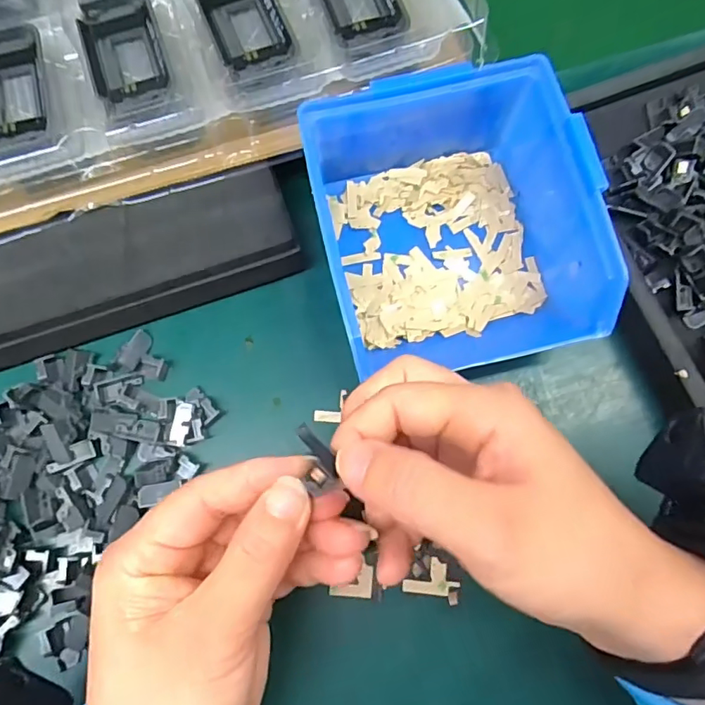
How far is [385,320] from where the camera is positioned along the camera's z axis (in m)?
0.276

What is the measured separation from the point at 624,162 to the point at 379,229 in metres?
0.134

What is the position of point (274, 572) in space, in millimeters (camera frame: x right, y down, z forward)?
(-26, 72, 171)

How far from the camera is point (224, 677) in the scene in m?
0.162

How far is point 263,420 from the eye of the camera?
0.275 metres

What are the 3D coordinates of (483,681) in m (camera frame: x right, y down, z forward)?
(0.059, 0.149, 0.237)

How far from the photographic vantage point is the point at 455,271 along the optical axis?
0.933 ft

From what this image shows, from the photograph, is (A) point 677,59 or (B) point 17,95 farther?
(A) point 677,59

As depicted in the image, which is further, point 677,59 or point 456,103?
point 677,59

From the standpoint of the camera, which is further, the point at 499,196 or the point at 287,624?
the point at 499,196

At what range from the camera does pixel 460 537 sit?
0.499 feet

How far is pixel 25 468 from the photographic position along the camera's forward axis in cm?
26.1

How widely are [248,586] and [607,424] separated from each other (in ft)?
0.655

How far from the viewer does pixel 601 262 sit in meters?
0.231

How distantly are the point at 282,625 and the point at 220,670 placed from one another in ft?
0.307

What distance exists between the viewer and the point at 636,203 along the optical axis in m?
0.278

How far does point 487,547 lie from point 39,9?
1.056ft

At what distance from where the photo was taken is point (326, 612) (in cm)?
25.2

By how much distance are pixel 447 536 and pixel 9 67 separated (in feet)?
0.973

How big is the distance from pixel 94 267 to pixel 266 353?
0.095 metres

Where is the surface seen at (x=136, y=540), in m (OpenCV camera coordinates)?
(-0.073, 0.064, 0.178)
